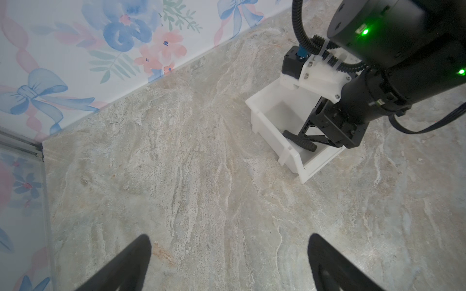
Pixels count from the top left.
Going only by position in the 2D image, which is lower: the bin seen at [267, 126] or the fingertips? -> the fingertips
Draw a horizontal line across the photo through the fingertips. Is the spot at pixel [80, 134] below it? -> no
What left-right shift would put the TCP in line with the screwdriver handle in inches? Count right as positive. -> 5.9
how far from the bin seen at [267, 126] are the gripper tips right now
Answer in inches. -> 9.4
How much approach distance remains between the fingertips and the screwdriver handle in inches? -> 9.8
